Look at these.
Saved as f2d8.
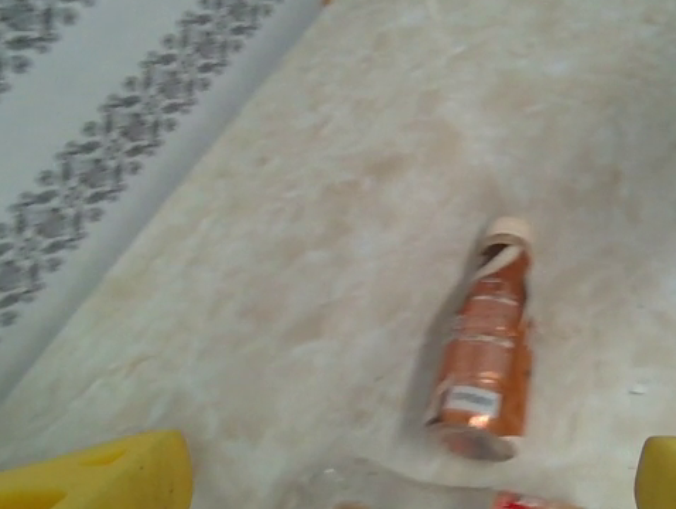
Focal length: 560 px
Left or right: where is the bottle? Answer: Right
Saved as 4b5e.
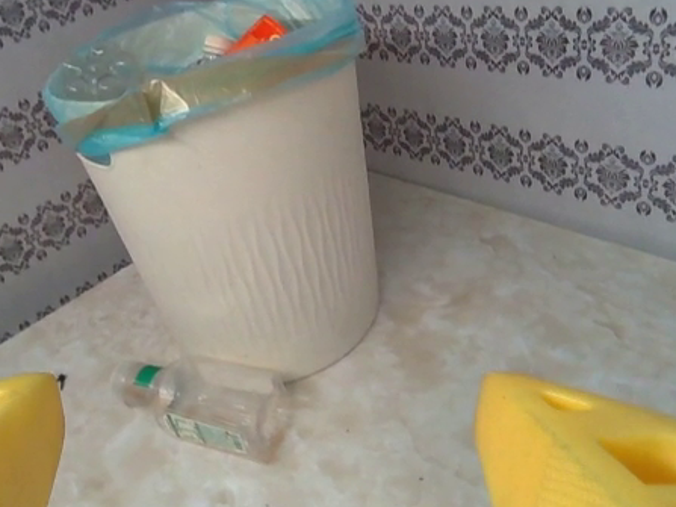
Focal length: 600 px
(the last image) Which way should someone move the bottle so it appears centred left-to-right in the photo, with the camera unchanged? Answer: Right
